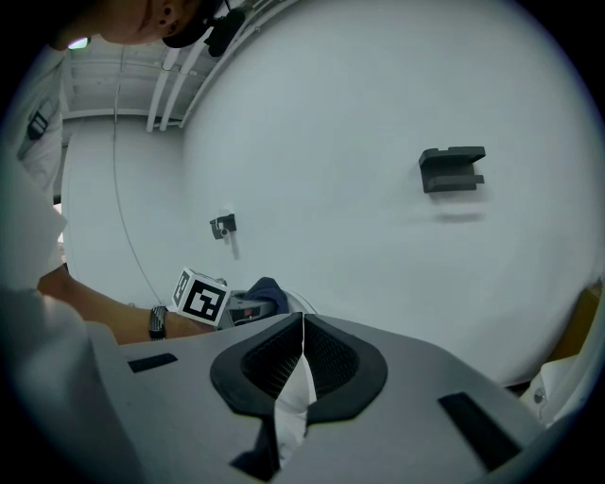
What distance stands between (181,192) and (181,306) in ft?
6.304

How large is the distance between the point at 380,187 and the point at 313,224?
27.4cm

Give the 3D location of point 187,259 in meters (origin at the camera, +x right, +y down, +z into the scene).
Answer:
(-1.355, 0.171, 1.374)

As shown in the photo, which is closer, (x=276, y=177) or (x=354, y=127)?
(x=354, y=127)

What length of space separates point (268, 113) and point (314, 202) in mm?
526

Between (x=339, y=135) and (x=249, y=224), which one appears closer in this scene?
(x=339, y=135)

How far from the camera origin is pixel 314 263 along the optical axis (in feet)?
1.935

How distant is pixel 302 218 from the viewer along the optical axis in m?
0.576

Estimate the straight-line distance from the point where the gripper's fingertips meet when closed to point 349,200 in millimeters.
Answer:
436

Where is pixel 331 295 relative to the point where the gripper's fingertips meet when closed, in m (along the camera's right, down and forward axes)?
(0.117, 0.161, 0.472)

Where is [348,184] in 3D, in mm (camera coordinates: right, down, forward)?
(145, -201, 449)

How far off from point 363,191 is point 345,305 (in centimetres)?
44.2

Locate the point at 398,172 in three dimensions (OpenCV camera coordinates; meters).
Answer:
(0.278, -0.216, 0.356)

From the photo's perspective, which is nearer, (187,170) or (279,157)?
(279,157)

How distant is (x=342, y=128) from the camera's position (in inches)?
16.02

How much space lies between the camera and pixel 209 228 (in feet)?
3.581

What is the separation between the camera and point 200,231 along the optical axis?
122.9 cm

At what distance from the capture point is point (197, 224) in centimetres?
126.4

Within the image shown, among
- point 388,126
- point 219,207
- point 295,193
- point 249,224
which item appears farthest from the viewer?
point 219,207

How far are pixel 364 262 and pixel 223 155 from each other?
1062 mm

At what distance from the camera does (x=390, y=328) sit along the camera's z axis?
0.460 m

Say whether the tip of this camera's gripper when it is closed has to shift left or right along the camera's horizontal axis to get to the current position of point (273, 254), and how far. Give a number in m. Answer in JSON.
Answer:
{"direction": "left", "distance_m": 0.153}

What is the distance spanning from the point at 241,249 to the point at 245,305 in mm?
711

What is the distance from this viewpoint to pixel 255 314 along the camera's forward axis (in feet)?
0.808

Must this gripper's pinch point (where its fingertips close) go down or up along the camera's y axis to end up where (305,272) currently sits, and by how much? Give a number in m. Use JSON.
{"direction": "down", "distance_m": 0.072}

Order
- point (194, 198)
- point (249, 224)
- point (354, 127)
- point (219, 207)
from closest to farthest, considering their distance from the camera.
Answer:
1. point (354, 127)
2. point (249, 224)
3. point (219, 207)
4. point (194, 198)

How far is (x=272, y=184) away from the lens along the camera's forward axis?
625 mm
